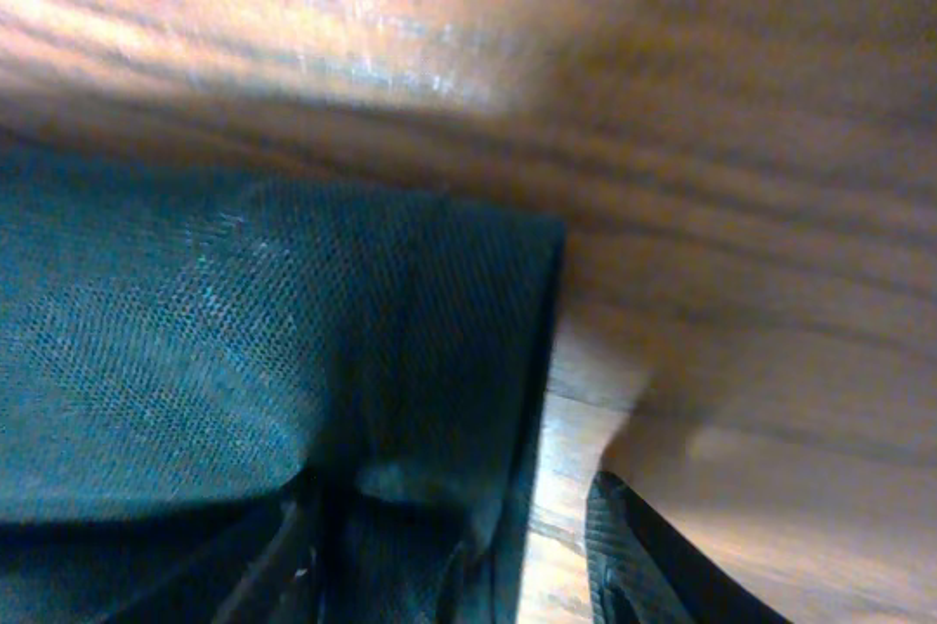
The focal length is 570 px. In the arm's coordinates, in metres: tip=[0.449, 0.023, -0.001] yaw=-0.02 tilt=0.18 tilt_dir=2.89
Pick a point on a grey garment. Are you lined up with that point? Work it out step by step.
Grey garment: pixel (198, 331)
Where the gripper would land: (456, 515)
Offset right in the picture ≈ -0.039 m
Offset up in the picture ≈ 0.032 m
Picture right, in the arm's axes = (cos(yaw), sin(yaw)) = (cos(-0.02), sin(-0.02)) = (1.000, -0.020)
Picture up, in the arm's axes = (-sin(yaw), cos(yaw)) = (0.020, 1.000)
Move = offset right × picture right + offset up × picture up = -0.039 × (1.000, -0.020) + 0.032 × (0.020, 1.000) = (-0.038, 0.033) m
Target = tip + move = (0.449, 0.023) + (-0.038, 0.033) = (0.411, 0.056) m
Distance to move = √((-0.038)² + 0.033²) = 0.050 m
Lined up (within 0.02 m)? 0.050 ≥ 0.02, so no
